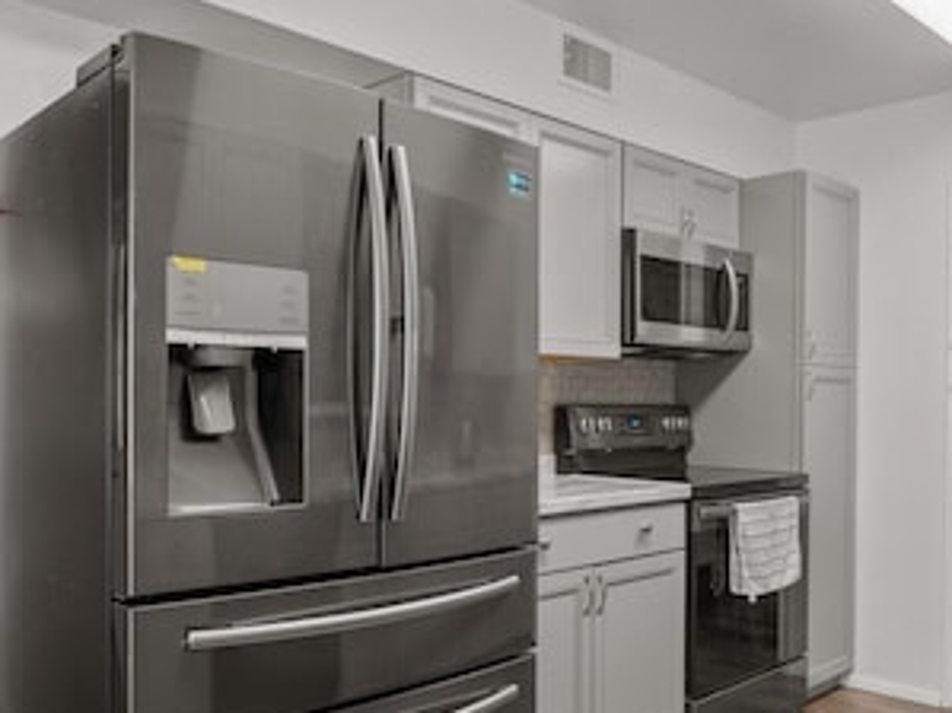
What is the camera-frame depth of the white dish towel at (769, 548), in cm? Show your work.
Edges: (766, 497), (766, 595)
Actual size across the view: about 33.9 cm
Apparent size = 595 - 497 = 98 px
Focal length: about 970 px
Distance = focal length * actual size / apparent size = 970 * 33.9 / 98 = 335.5 cm
